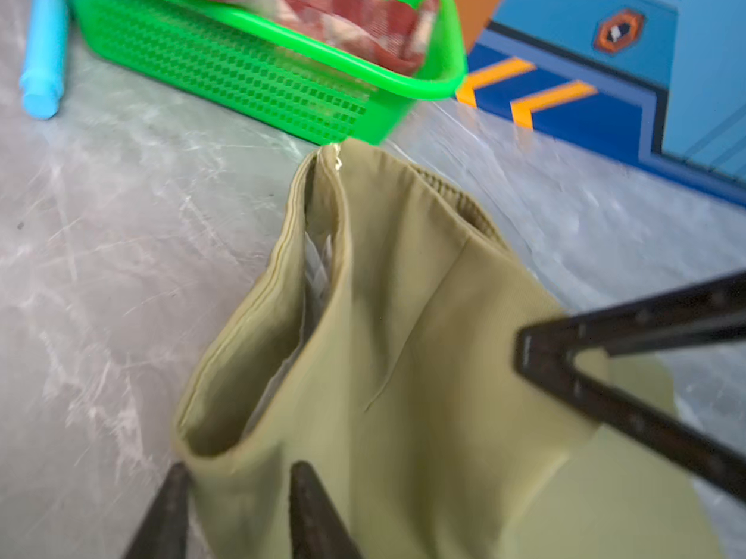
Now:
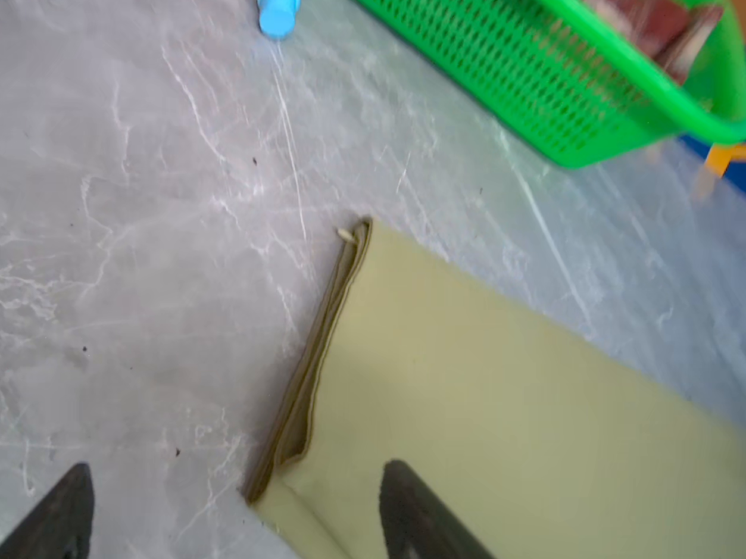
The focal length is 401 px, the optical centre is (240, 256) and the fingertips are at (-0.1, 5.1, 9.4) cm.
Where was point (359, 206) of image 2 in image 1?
[138, 238]
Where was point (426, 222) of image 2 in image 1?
[212, 236]
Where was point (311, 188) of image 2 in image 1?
[83, 235]
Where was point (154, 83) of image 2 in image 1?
out of view
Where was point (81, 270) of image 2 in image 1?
out of view
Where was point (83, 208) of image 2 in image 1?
out of view
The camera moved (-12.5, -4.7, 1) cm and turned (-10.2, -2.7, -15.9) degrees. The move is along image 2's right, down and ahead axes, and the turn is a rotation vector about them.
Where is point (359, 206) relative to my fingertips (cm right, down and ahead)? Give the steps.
Match in image 1: (138, 238)
Lens distortion: small
Corrected for the turn = (138, 238) rotated by (10.2, 2.7, 15.9) degrees = (174, 141)
Parallax in x = 174 - 359 = -185 px
Pixels from centre = 174 - 240 = -66 px
Depth = (focal length * move right - pixels from centre * move ahead) / parallax = (401 * (-12.5) - (-66) * 1) / (-185) = (-5012.5 - (-66)) / (-185) = -4946.5 / (-185) = 26.7 cm
Right of the camera ≈ 7.9 cm
Down from the camera ≈ -3.1 cm
Offset = (right, down, depth) - fingertips = (7.9, -3.1, 26.7) - (-0.1, 5.1, 9.4) = (8.0, -8.2, 17.3) cm
Would closing now pinch that exact spot? no
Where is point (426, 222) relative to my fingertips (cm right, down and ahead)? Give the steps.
Match in image 1: (212, 236)
Lens distortion: small
Corrected for the turn = (212, 236) rotated by (10.2, 2.7, 15.9) degrees = (247, 160)
Parallax in x = 247 - 426 = -179 px
Pixels from centre = 247 - 240 = 7 px
Depth = (focal length * move right - pixels from centre * move ahead) / parallax = (401 * (-12.5) - 7 * 1) / (-179) = (-5012.5 - 7) / (-179) = -5019.5 / (-179) = 28.0 cm
Right of the camera ≈ 13.0 cm
Down from the camera ≈ -2.2 cm
Offset = (right, down, depth) - fingertips = (13.0, -2.2, 28.0) - (-0.1, 5.1, 9.4) = (13.1, -7.3, 18.6) cm
Would closing now pinch that exact spot? no
